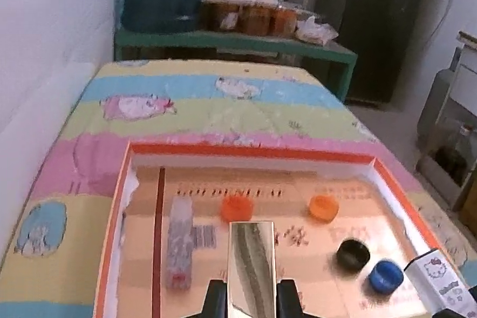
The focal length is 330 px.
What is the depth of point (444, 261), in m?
0.161
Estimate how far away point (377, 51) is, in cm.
198.0
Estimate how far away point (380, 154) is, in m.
0.490
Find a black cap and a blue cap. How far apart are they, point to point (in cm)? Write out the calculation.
Black cap: at (353, 252), depth ≈ 28.7 cm
Blue cap: at (386, 276), depth ≈ 27.7 cm
Gap in the image plane ≈ 3.6 cm
Depth gap = 28.7 − 27.7 = 1.0 cm
Straight-line distance = √(gap in the image plane² + depth gap²) = √(3.6² + 1.0²) = 3.7 cm
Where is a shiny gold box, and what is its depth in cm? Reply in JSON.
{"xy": [251, 275], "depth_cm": 11.8}
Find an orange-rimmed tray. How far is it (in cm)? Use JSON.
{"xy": [257, 151], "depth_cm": 37.3}
